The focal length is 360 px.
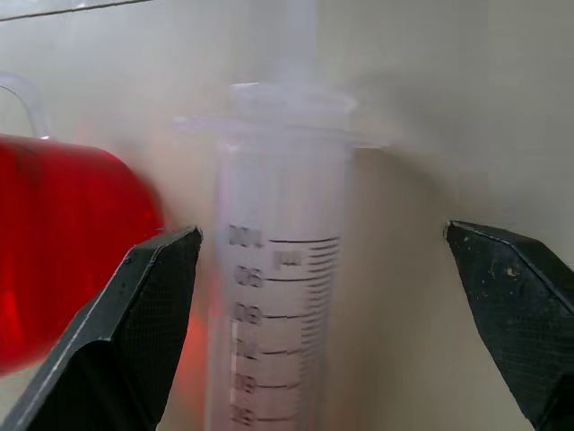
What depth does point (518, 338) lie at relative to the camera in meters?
0.068

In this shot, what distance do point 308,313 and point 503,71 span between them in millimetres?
83

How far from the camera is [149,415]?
0.204 ft

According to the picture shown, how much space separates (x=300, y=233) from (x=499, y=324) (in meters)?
0.047

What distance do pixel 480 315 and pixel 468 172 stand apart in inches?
1.55

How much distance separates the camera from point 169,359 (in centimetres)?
7.3

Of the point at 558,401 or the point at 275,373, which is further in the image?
the point at 275,373

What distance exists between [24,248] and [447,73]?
5.10 inches

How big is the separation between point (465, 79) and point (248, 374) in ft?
0.322

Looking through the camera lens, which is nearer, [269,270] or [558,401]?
[558,401]

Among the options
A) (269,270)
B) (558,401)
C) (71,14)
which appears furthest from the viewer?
(71,14)

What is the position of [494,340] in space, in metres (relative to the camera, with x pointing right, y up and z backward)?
(0.045, -0.027, -0.075)

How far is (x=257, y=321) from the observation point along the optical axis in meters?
0.087

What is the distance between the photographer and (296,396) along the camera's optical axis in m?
0.098

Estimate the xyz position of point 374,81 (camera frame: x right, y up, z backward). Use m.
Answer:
(0.027, 0.039, -0.103)

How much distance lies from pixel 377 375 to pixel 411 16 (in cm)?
10.3

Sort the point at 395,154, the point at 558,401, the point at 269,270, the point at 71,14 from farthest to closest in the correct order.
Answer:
the point at 71,14, the point at 395,154, the point at 269,270, the point at 558,401

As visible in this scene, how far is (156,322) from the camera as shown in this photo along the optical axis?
68 millimetres

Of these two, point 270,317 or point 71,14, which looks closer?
point 270,317

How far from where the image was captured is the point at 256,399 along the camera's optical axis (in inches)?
3.56

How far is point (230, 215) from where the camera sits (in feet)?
0.257

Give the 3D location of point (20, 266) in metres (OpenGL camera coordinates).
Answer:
(-0.075, -0.015, -0.097)

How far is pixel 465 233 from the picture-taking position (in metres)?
0.088
